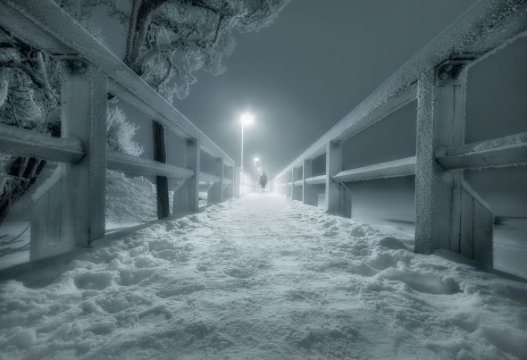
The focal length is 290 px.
> Distance from camera to the horizontal rail beam at [145, 166]: does it exceed 1.2 meters? Answer in JSON.
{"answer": true}
> For this image, determine the depth of the surface at [89, 192]. [meters] Answer in JSON.
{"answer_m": 2.09}
> distance from camera to the surface at [38, 209] (meters)? Answer in JSON.
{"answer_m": 1.95}
> If I'm looking through this camera, how far away is the surface at [79, 74] (meters)? Answer in JSON.
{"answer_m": 2.11}
